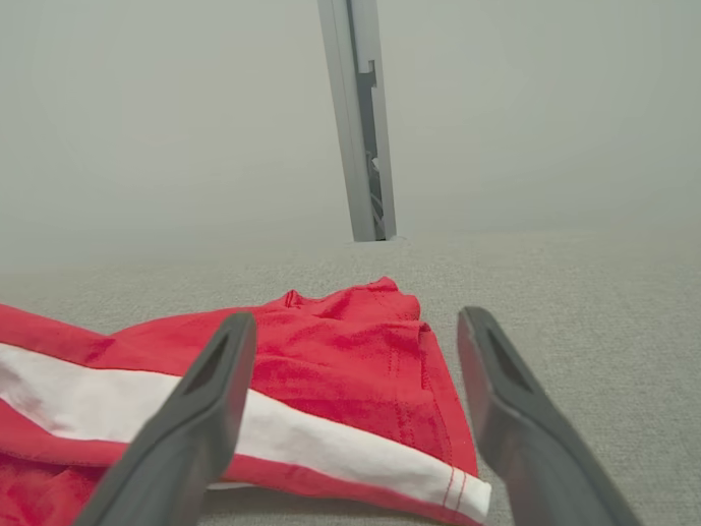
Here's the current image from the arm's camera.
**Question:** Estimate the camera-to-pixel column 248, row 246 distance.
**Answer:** Around 79.0 centimetres.

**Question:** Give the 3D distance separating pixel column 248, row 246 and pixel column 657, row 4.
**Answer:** Somewhere around 63.4 centimetres.

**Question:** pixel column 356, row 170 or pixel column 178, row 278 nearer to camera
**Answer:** Pixel column 178, row 278, it seems.

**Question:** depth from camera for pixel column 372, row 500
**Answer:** Roughly 19.8 centimetres from the viewpoint.

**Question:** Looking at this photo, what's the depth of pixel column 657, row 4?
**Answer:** Its depth is about 60.7 centimetres.

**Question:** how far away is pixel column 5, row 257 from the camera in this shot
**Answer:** 87.8 centimetres or so.

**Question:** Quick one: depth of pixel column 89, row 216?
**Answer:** The depth is 82.3 centimetres.

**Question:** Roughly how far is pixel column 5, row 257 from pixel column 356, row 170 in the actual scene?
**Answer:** I'd say 64.7 centimetres.

